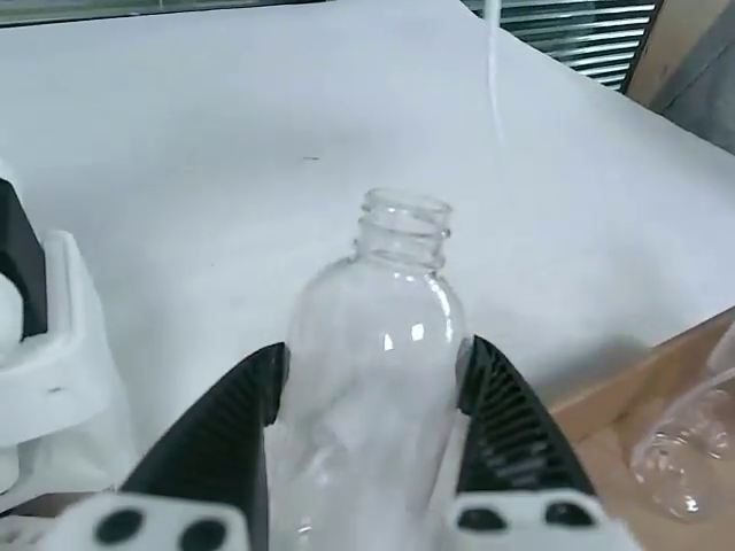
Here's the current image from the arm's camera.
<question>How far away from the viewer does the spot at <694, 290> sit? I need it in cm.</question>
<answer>I'd say 32.5 cm.</answer>
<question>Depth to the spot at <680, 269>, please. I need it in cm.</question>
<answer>About 33.9 cm.</answer>
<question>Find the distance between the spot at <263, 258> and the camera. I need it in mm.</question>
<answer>It's about 300 mm away.</answer>
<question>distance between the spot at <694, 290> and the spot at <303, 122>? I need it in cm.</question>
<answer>approx 30.2 cm</answer>
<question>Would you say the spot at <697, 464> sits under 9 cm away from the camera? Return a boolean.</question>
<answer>False</answer>
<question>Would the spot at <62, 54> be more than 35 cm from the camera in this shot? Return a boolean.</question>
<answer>True</answer>
